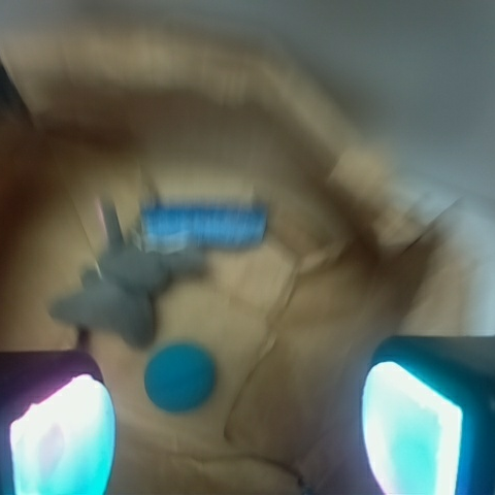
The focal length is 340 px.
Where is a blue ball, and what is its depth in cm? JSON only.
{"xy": [178, 389], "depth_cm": 21.1}
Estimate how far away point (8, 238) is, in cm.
22.4
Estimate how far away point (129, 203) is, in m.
0.226
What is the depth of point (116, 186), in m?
0.227
